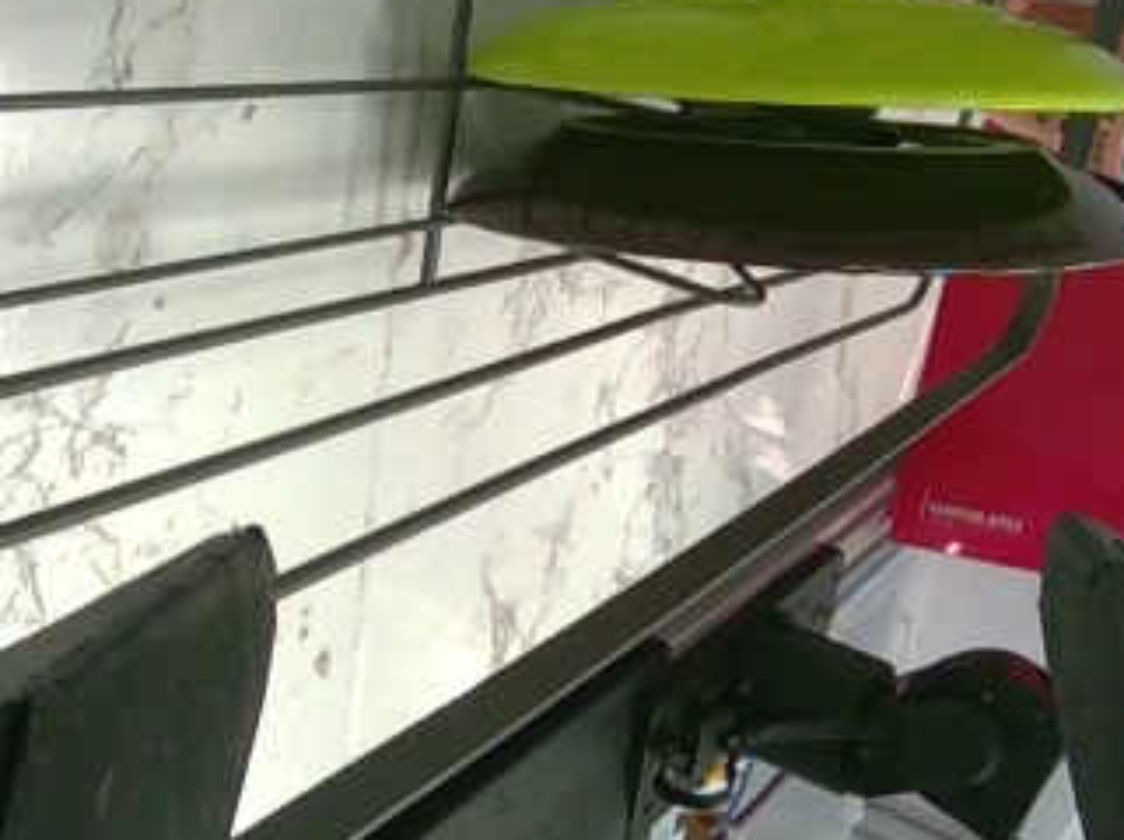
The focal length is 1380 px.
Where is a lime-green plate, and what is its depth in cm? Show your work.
Location: (656, 40)
Opposite edges: (500, 37), (1119, 61)
Apparent span = sqrt((1119 - 500)^2 + (61 - 37)^2) = 619 px
Actual span: about 12.6 cm
Depth = focal length * actual span / apparent span = 1380 * 12.6 / 619 = 28.1 cm
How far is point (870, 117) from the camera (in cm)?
28.3
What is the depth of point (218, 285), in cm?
27.8
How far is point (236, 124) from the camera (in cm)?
26.9
